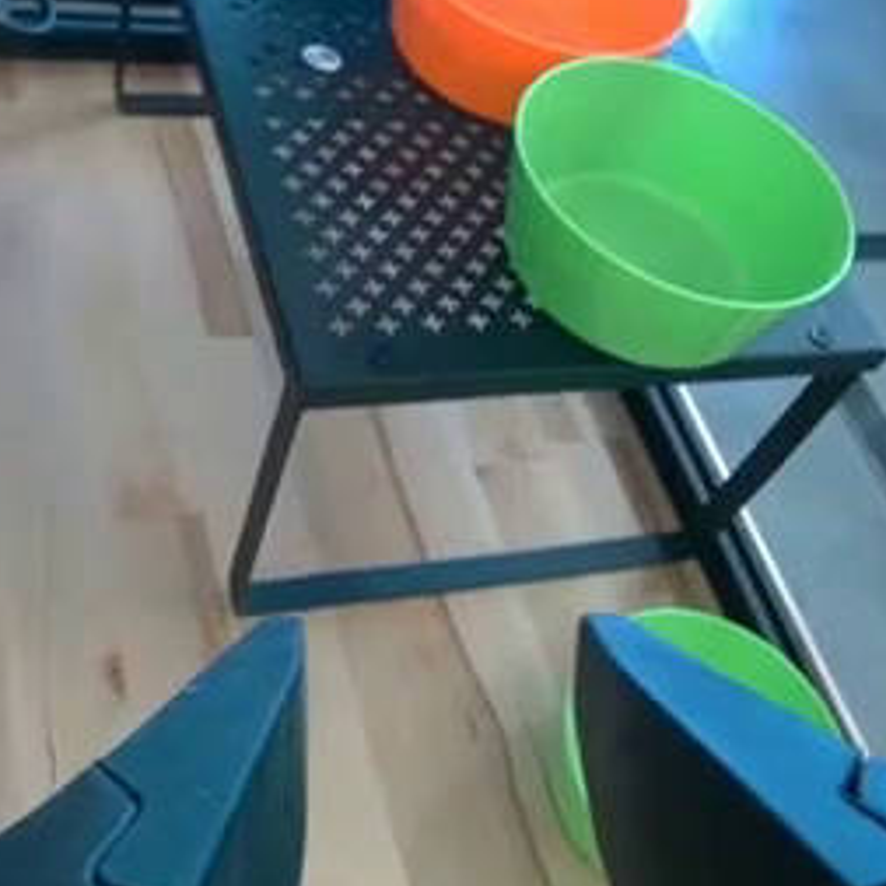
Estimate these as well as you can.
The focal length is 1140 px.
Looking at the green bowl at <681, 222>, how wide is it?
It's about 0.116 meters across.
